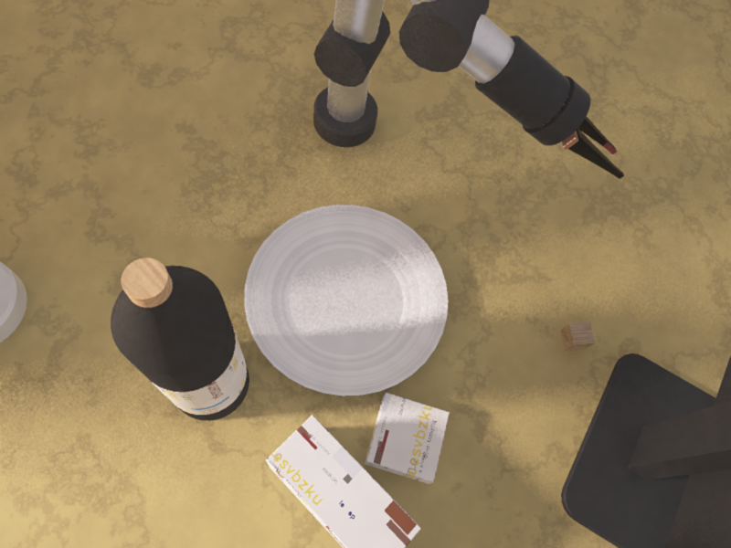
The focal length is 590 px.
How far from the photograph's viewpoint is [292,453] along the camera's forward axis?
57.1 cm

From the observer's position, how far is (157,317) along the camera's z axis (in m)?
0.417

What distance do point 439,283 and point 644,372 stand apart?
0.274m

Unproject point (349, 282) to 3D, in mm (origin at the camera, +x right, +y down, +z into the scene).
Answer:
(-20, 11, 742)

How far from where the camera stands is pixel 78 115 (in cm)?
80.3

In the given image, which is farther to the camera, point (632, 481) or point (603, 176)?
point (603, 176)

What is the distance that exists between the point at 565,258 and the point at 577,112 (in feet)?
0.764

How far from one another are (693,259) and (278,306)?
0.562 m

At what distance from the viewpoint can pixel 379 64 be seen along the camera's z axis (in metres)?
0.889

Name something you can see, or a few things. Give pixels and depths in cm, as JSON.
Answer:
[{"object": "box", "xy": [340, 490], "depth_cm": 56.2}, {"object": "plate", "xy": [345, 300], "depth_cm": 73.3}, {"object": "bottle", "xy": [180, 338], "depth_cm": 43.7}]

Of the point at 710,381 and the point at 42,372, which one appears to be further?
the point at 710,381

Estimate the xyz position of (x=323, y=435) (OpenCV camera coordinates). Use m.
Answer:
(-0.042, 0.158, 0.581)

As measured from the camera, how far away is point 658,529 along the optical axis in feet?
2.155

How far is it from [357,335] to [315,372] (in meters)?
0.070

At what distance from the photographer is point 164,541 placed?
24.17 inches

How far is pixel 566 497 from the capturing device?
661 mm

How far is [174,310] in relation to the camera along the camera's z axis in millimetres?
422

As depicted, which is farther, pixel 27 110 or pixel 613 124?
pixel 613 124
